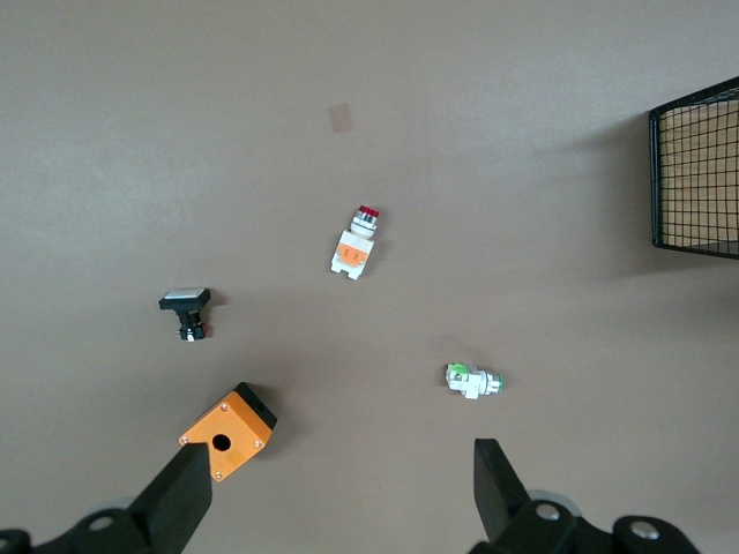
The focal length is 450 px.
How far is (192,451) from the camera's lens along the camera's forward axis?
0.140 meters

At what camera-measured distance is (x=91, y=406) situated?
578 mm

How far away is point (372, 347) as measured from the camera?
1.814ft

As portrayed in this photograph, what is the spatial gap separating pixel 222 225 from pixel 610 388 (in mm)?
514

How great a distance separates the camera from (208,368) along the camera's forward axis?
56.4cm

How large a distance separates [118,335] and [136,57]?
331 mm

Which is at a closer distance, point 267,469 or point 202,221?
point 202,221

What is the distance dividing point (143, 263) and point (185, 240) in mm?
61

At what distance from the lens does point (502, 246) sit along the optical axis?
52.6 cm

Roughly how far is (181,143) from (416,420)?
43.9cm

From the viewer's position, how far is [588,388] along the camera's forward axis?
0.552 m

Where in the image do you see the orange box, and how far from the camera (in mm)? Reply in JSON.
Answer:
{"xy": [228, 432], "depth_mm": 510}

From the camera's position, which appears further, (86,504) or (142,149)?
(86,504)

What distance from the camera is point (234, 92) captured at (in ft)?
1.657

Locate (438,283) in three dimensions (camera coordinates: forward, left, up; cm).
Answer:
(53.6, -7.8, -0.2)

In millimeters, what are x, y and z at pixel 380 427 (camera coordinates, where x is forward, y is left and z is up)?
(571, -9, -186)

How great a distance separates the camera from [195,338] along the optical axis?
0.545m
